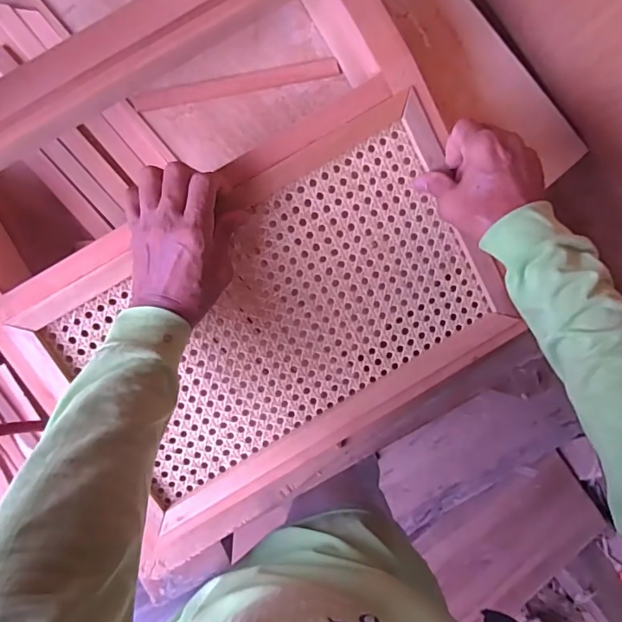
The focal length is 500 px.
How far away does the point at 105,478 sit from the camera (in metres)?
0.33

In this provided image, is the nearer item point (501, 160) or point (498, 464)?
point (501, 160)

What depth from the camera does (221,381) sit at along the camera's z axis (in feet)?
1.70

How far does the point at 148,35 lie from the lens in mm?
433

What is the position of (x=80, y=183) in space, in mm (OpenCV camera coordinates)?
(-260, -143, 557)

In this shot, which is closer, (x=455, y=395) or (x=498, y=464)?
(x=455, y=395)

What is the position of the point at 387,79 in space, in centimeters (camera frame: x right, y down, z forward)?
(7.3, -22.1, 48.7)

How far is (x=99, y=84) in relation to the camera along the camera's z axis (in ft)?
1.41

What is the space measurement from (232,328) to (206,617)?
281 millimetres

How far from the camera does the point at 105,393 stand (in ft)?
1.19

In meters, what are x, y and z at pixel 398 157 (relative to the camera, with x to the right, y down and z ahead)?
(0.087, -0.154, 0.509)

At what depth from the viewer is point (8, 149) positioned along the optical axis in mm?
435

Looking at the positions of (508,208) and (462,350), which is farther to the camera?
(462,350)

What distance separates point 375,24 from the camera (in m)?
0.48

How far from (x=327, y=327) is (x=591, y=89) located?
1.216 ft

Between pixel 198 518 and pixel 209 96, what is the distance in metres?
0.47

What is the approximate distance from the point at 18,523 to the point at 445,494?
138.2cm

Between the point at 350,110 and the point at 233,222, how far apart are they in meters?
0.16

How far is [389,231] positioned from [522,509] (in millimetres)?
1302

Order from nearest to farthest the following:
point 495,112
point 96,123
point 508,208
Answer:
point 508,208 < point 96,123 < point 495,112

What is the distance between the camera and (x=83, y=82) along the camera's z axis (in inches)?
16.72

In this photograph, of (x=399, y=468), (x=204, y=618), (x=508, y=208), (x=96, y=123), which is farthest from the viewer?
(x=399, y=468)

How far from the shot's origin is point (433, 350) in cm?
55.3
